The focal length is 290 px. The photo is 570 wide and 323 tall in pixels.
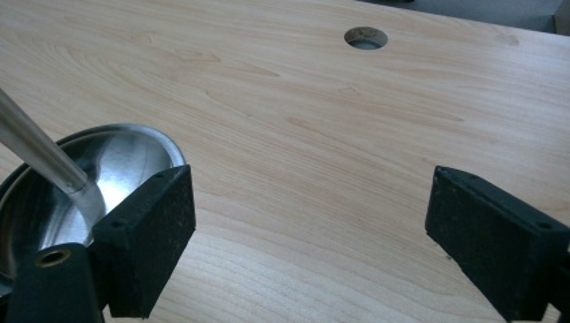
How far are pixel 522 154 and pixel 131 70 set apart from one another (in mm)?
377

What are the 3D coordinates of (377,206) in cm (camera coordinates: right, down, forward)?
(6.6, 3.2, 20.8)

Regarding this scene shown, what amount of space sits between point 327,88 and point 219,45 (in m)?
0.144

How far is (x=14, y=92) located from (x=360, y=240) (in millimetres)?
367

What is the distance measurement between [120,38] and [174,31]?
65 mm

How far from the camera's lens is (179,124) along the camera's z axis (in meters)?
0.264

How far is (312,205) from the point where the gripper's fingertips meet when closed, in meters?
0.102

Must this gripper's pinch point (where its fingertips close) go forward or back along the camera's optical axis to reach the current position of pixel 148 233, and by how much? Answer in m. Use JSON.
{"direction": "back", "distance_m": 0.043}

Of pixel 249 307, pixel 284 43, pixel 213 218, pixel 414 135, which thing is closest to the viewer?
pixel 249 307

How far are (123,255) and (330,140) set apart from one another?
201 mm

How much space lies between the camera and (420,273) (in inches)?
7.07

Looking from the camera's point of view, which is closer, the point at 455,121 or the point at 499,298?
the point at 499,298

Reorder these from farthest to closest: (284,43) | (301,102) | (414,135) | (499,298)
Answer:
(284,43), (301,102), (414,135), (499,298)

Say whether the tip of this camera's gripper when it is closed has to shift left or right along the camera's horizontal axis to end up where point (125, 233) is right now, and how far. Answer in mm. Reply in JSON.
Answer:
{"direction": "left", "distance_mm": 43}

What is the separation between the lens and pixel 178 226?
0.086 m

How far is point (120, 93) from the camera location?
0.293 m

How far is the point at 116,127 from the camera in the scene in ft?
0.854

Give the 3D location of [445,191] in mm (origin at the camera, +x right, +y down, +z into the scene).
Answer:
(48, 9, 87)

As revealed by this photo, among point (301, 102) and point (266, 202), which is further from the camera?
point (301, 102)

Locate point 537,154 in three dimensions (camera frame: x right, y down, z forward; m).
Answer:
(0.200, -0.006, 0.230)

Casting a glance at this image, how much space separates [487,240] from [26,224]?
273mm

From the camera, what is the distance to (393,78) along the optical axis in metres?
0.292

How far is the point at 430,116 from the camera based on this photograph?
259mm

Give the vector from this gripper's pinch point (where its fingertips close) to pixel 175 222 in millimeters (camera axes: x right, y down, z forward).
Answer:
(-40, 11, -28)

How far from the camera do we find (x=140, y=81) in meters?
0.304

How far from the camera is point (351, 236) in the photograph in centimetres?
19.6

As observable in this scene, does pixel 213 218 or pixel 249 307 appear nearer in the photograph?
pixel 249 307
